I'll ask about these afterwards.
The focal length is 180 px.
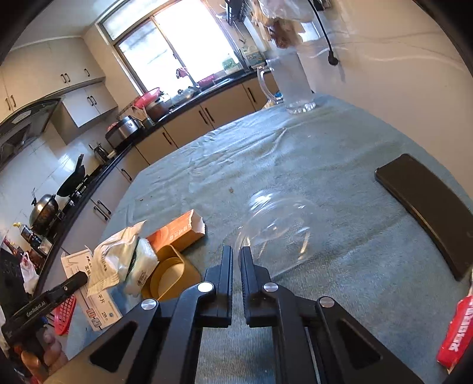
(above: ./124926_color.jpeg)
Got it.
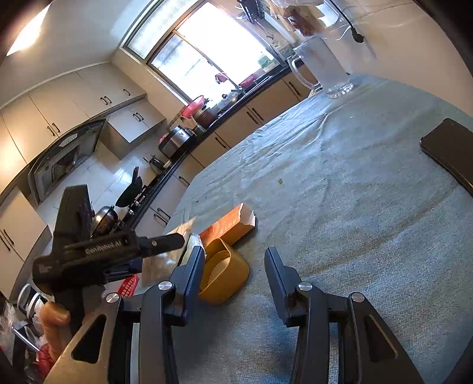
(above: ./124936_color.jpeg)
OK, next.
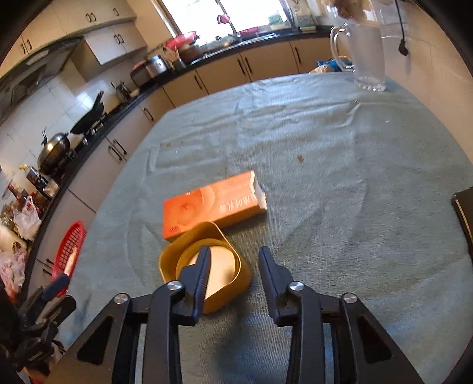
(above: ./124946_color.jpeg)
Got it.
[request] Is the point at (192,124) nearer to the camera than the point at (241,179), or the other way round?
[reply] It's the point at (241,179).
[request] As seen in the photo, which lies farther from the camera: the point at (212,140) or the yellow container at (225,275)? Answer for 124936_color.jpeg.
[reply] The point at (212,140).
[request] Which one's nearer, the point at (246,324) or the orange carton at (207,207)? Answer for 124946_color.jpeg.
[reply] Looks like the point at (246,324).
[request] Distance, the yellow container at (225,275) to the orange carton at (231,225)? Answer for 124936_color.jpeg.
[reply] approx 7.2 cm
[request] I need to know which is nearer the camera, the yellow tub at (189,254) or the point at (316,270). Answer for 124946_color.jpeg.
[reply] The point at (316,270).
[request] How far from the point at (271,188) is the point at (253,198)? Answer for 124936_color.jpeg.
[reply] Around 3.3 cm, point to point.
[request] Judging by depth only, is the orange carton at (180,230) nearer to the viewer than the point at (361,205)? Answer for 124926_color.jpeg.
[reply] Nope
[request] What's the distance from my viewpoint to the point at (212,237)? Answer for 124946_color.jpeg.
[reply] Roughly 15.9 cm.
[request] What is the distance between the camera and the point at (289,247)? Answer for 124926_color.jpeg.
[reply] Roughly 16.6 cm from the viewpoint.
